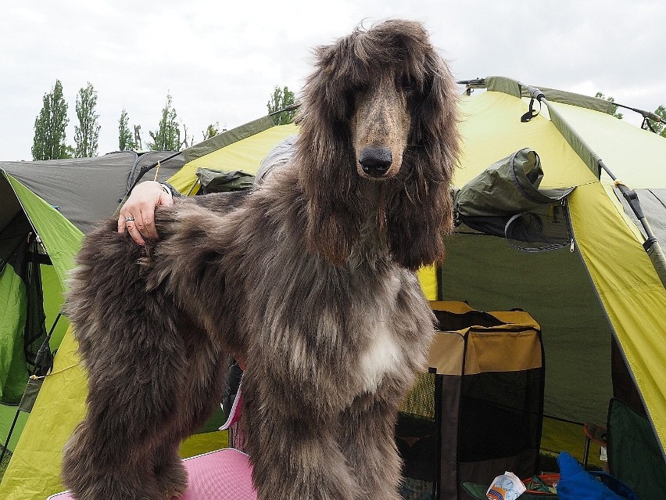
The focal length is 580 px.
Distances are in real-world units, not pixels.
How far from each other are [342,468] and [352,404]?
5.6 inches

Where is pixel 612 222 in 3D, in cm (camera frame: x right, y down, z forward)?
(88, -9, 183)

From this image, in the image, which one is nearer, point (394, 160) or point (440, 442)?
point (394, 160)

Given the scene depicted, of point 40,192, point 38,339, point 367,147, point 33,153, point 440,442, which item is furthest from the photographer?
point 33,153

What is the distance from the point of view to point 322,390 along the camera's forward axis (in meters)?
1.23

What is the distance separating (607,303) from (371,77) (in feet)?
3.82

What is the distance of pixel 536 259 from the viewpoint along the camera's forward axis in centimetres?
347

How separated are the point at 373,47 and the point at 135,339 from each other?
0.98 metres

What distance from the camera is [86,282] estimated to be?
163cm

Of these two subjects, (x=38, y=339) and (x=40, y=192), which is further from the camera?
(x=38, y=339)

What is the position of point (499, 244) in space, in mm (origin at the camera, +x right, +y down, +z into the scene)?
(1044, -34, 3641)

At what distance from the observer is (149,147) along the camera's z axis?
1153 centimetres

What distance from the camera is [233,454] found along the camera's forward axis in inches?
92.6

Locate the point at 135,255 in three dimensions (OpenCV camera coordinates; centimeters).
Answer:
(-54, 1, 158)

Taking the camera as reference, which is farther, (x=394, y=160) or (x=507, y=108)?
(x=507, y=108)

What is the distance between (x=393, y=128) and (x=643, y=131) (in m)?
2.39

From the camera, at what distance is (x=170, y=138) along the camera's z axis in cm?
1099

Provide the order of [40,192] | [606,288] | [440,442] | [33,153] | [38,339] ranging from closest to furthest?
[606,288], [440,442], [40,192], [38,339], [33,153]

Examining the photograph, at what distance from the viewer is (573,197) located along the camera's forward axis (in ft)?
6.66

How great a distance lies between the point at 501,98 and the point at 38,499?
9.89 feet

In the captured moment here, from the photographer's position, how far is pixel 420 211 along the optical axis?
1.13 m

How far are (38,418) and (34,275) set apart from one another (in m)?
1.17

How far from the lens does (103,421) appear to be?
1.58m
